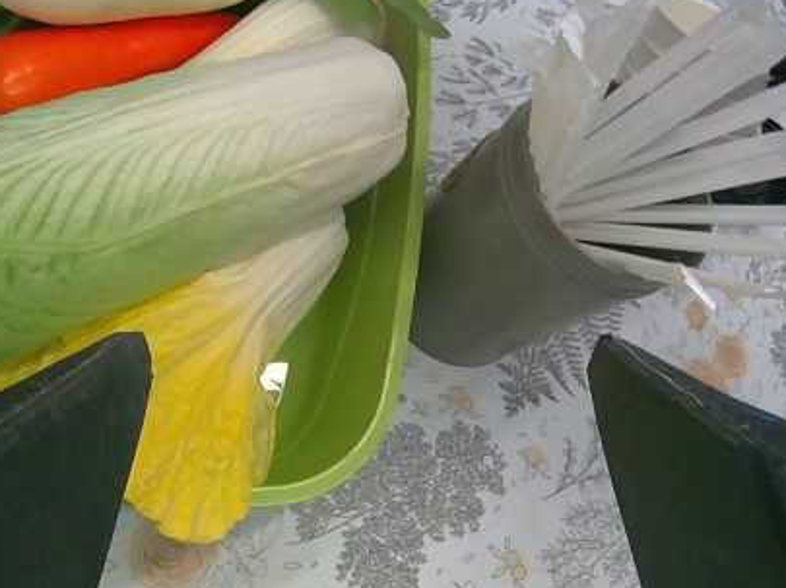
Input: Give the lateral move that would center the gripper on the green bowl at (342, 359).
Output: Left by 1.7 cm.
Input: Camera-to-green bowl range?
Output: Approximately 38.9 cm.
